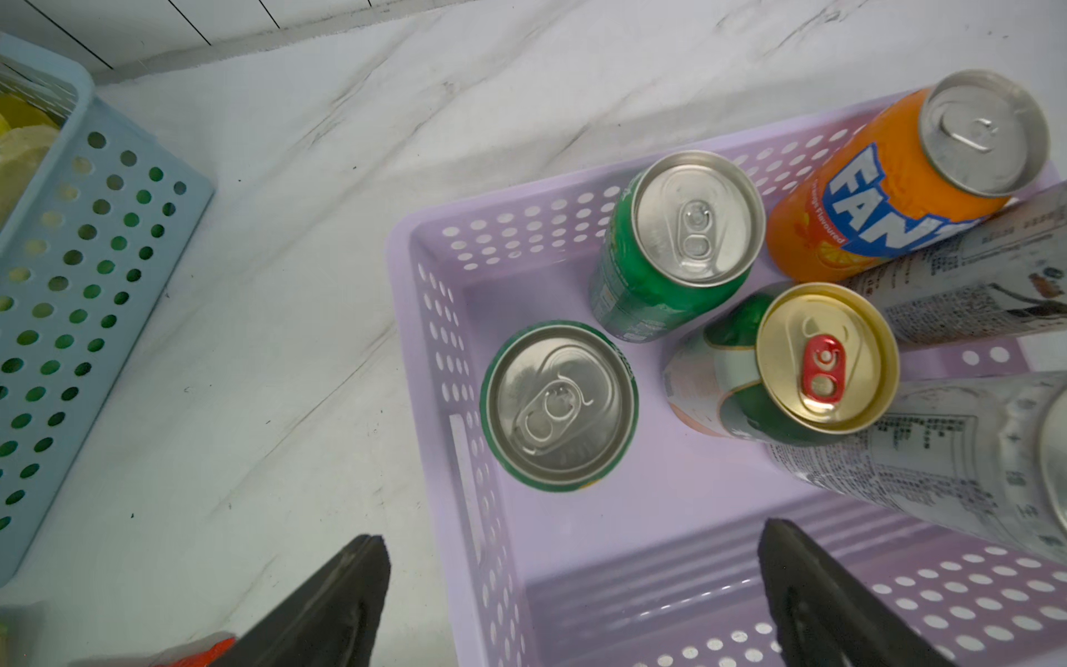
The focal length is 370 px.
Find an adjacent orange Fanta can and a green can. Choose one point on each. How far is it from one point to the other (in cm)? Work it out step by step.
Adjacent orange Fanta can: at (939, 160), depth ≈ 15.0 cm
Green can: at (679, 251), depth ≈ 14.5 cm
Difference across the image ≈ 11.2 cm
Depth difference = 15.0 − 14.5 = 0.5 cm
Total distance = √(difference across the image² + depth difference²) = √(11.2² + 0.5²) = 11.2 cm
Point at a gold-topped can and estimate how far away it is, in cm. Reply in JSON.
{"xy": [787, 373], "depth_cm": 14.0}
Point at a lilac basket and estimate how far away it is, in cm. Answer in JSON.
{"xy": [613, 573], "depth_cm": 23.1}
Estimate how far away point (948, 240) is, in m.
0.183
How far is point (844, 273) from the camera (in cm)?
22.4
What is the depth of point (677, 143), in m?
0.273
